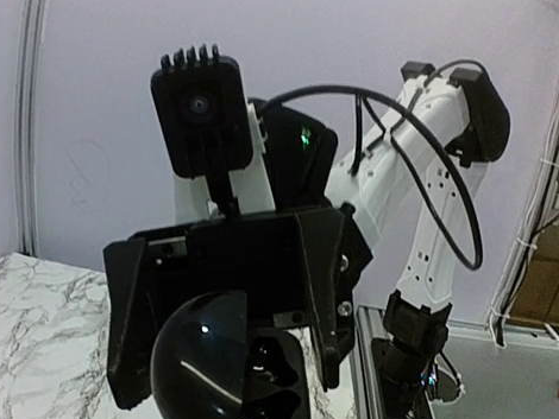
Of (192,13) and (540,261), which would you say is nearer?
(192,13)

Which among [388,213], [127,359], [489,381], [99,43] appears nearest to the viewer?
[127,359]

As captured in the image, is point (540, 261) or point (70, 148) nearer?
point (70, 148)

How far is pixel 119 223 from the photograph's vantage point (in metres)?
0.763

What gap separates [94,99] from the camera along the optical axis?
699mm

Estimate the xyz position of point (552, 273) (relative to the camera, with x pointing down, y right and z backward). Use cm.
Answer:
(40.4, 191.1, -233.9)

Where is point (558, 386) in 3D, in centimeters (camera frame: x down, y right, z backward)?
(30.3, 50.8, -55.3)

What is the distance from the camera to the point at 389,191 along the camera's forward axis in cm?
33.0

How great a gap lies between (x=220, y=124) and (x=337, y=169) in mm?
194

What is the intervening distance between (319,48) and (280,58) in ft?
0.225

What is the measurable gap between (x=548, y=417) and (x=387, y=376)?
11.39 inches

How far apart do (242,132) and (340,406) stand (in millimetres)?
436

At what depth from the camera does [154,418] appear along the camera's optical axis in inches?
15.98

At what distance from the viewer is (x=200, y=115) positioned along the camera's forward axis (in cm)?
15.7

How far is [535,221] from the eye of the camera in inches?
25.80

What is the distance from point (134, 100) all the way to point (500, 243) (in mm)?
738

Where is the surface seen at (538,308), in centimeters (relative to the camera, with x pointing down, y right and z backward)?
(66.2, 186.3, -241.1)

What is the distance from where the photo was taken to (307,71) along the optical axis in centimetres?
65.2

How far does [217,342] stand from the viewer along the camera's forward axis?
80mm

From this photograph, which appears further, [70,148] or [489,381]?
[70,148]

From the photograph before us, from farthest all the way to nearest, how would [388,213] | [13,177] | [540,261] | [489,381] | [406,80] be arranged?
[540,261], [13,177], [489,381], [406,80], [388,213]

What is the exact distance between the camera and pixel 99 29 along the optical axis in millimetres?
661

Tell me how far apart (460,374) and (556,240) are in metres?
2.324
